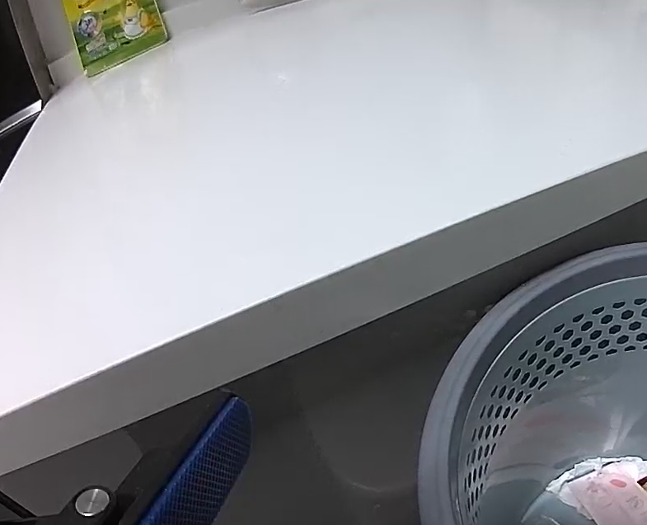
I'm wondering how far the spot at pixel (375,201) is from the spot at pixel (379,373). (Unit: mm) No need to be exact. 98 millimeters
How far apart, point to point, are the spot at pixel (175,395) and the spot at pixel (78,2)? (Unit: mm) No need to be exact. 597 millimeters
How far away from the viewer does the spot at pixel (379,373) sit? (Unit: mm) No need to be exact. 275 millimeters
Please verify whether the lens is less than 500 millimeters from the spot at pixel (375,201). yes
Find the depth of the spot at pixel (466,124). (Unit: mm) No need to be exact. 274 millimeters
